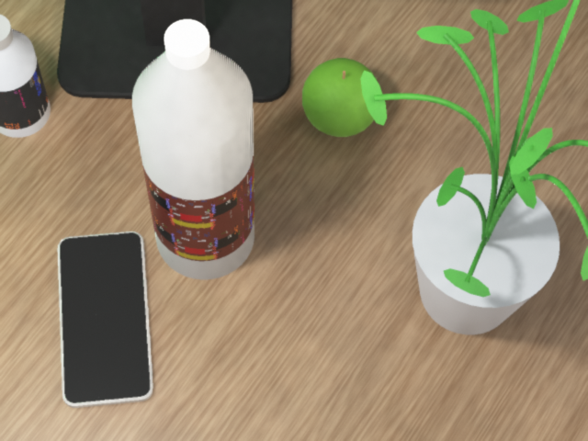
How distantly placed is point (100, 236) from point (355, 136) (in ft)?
0.83

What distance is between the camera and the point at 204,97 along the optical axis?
35.31 inches

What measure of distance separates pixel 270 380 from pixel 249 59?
1.038 feet

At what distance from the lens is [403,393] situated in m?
1.09

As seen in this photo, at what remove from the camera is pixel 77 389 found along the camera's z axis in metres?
1.07

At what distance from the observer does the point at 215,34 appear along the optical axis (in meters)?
1.23

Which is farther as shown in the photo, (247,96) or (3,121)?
(3,121)

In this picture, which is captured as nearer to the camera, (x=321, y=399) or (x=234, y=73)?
(x=234, y=73)

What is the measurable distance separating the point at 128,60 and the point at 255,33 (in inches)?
4.89

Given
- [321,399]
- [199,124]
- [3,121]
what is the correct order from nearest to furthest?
[199,124], [321,399], [3,121]

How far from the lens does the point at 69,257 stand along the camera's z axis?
1.13 m

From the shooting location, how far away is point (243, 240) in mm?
1098

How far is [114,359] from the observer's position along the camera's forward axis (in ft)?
3.57

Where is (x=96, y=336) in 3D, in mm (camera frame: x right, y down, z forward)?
(-168, 99, 1095)

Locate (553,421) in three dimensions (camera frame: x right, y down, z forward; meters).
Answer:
(0.218, 0.168, 1.080)

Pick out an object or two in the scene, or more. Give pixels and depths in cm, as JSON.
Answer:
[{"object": "phone", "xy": [104, 320], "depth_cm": 110.2}]

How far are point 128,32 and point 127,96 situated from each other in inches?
2.72

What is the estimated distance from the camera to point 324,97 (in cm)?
114.3
